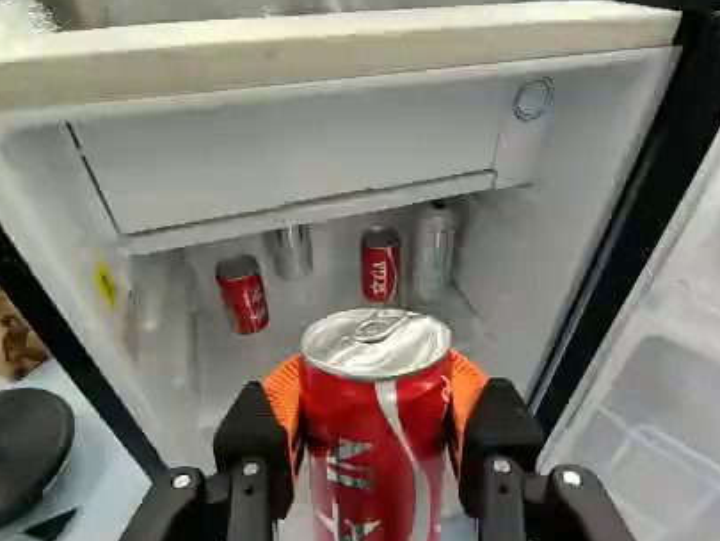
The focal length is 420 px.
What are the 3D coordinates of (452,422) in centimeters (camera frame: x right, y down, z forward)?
(3.4, 5.6, 15.2)

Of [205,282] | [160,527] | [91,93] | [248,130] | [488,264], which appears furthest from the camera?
[205,282]

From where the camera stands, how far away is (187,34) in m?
0.210

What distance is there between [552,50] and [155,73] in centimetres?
22.0

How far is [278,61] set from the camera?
217 millimetres

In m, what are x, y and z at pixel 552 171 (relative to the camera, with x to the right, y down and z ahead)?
(0.182, -0.092, 0.402)

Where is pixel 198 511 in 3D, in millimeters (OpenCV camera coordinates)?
(-45, 67, 115)

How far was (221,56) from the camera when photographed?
208 mm

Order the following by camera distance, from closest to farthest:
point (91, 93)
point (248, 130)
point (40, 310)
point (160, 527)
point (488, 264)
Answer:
point (160, 527), point (91, 93), point (40, 310), point (248, 130), point (488, 264)

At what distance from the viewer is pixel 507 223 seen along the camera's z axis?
1.599 ft

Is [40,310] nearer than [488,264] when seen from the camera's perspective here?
Yes

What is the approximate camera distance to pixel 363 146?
348 millimetres

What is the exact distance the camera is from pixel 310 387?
0.154m

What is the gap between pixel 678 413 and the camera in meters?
0.324

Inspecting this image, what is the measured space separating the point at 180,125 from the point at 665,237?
14.01 inches

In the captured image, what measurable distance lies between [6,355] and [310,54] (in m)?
1.143

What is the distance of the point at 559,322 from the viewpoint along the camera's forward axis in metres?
0.440

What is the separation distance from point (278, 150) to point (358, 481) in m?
0.244

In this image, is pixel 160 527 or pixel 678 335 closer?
pixel 160 527

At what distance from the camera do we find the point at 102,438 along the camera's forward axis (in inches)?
36.04

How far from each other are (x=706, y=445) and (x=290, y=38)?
40.6cm

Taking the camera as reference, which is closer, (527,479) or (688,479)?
(527,479)

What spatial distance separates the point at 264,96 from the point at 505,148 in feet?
0.846
